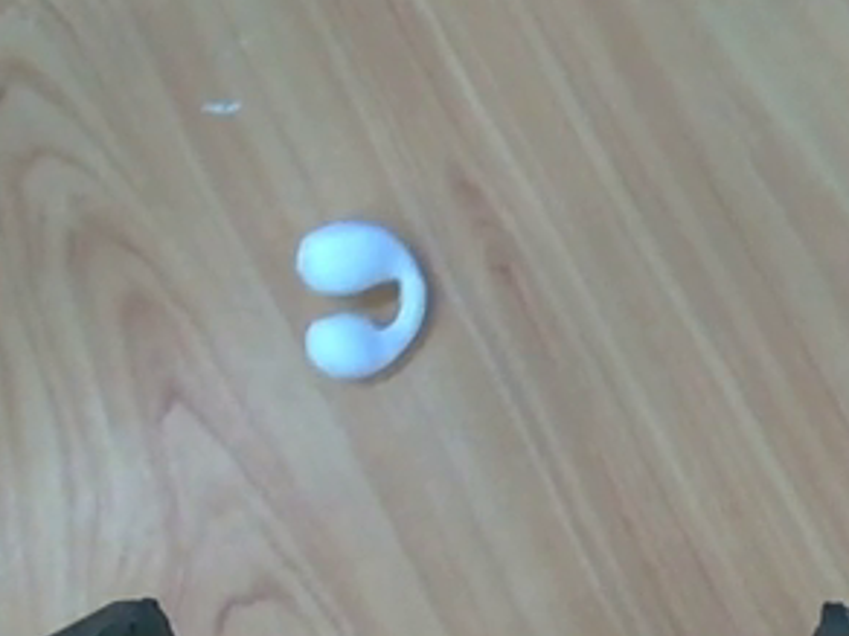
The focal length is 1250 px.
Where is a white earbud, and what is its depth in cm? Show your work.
Location: (353, 259)
Opposite edges: (355, 222), (372, 375)
Size in pixels = sqrt((372 - 355)**2 + (375 - 222)**2) = 154 px
True size ~ 2.8 cm
Depth = focal length * true size / size in pixels = 1250 * 2.8 / 154 = 22.7 cm
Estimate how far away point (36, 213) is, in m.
0.243
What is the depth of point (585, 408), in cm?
23.3
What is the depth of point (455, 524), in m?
0.234
